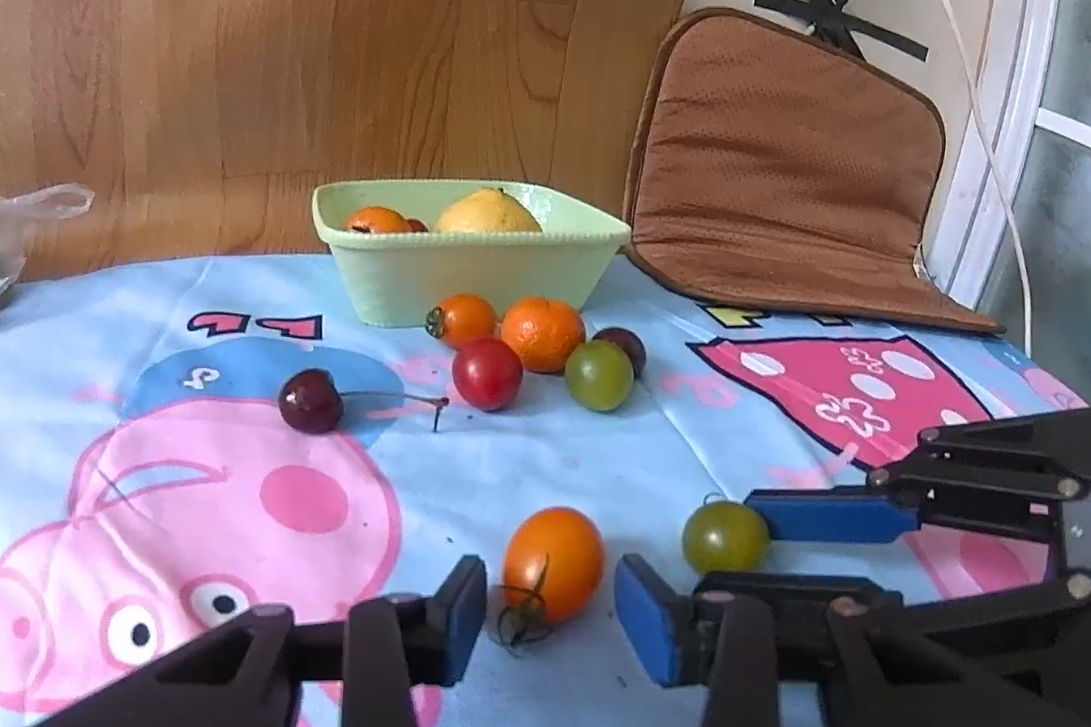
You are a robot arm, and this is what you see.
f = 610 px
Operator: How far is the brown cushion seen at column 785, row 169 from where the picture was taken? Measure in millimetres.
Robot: 497
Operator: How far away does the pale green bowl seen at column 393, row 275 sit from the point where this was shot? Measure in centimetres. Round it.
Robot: 28
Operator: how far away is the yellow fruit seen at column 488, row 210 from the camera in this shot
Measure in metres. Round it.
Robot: 0.32
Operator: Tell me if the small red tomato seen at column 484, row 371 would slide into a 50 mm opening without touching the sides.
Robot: yes
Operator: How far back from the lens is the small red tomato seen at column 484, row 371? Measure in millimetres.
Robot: 237
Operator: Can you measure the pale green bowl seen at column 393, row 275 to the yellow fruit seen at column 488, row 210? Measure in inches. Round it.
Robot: 3
